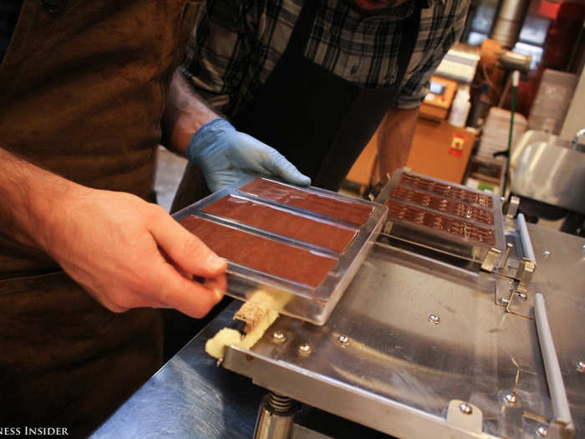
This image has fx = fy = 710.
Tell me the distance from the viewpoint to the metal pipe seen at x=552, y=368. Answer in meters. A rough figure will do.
0.63 m
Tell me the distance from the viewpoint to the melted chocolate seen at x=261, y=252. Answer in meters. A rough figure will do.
0.68 m
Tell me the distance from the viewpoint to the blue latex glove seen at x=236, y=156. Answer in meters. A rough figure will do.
0.92 m
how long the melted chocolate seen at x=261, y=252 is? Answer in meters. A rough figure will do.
0.15 m
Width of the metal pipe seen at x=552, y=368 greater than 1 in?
No
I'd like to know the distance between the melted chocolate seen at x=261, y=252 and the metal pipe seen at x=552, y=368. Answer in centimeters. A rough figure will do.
28 cm
